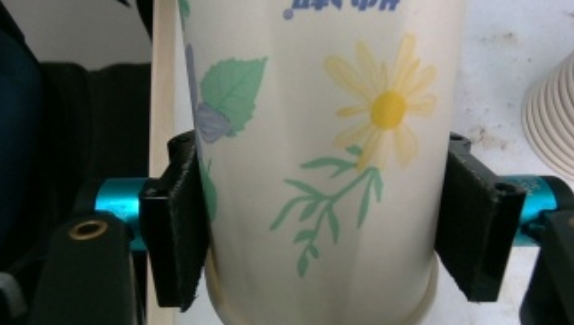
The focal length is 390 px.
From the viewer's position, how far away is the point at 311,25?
0.213 feet

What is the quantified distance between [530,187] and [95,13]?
43.13 inches

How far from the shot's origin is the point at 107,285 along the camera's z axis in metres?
0.060

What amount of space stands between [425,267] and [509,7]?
23.5 cm

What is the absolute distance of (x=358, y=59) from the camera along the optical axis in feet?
0.220

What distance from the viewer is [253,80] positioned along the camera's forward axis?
7.0cm

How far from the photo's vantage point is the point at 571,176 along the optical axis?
210 mm

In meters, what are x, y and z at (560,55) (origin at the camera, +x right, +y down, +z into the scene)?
(0.171, -0.066, 0.243)

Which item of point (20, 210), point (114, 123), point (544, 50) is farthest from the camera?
point (114, 123)

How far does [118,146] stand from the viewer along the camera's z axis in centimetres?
32.1

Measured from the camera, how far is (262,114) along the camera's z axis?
0.071 meters

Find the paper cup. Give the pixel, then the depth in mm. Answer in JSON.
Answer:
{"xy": [317, 151], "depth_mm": 72}

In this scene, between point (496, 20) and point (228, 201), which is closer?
point (228, 201)

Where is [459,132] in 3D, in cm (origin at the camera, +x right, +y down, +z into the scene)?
(9.8, -1.7, 22.1)

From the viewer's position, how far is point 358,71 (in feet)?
0.222

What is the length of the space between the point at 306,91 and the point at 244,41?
1.4 centimetres

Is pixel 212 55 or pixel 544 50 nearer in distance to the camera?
pixel 212 55

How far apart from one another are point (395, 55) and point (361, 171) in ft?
0.071
